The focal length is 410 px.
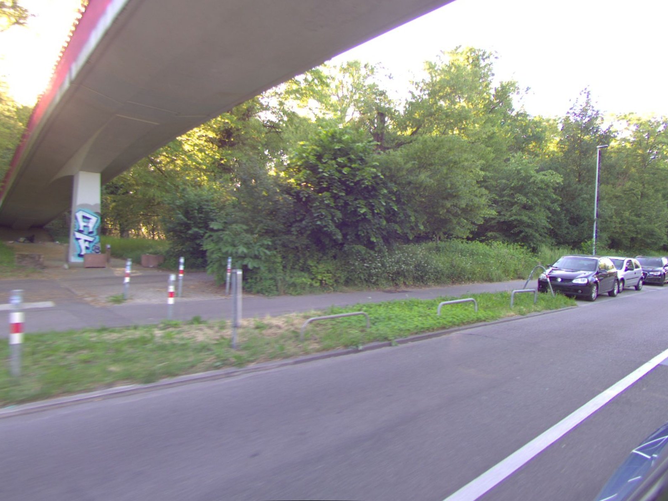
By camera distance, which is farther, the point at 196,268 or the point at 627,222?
the point at 627,222

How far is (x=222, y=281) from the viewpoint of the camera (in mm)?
12413

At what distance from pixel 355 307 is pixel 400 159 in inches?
216

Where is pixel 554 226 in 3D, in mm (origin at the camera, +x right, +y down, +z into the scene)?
(14627, -1513, 28366)

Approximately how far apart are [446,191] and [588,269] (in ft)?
18.3

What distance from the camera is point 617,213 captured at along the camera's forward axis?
3982 cm

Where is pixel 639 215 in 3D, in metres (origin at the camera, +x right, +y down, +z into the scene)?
(27.80, -3.05, 39.24)

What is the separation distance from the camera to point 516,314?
10.1 m

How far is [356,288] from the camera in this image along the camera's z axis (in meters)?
13.0

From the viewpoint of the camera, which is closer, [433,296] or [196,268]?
[433,296]

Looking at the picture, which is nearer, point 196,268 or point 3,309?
point 3,309

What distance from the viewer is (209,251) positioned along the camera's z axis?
11349 mm

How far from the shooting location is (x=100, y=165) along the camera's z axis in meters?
16.8

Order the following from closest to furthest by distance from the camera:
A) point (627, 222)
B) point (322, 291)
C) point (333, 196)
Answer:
point (322, 291) → point (333, 196) → point (627, 222)

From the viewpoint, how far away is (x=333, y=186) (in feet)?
42.1

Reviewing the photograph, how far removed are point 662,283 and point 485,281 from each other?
1153 centimetres

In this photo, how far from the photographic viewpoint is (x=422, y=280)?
51.8 ft

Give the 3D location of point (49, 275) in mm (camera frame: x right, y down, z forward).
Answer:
(-8804, 755, 12394)

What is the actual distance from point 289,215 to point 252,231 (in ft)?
3.93

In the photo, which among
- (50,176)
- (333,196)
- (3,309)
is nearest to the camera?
(3,309)

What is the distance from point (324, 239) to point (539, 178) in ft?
60.2

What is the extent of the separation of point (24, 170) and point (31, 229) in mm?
22157

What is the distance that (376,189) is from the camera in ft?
43.1
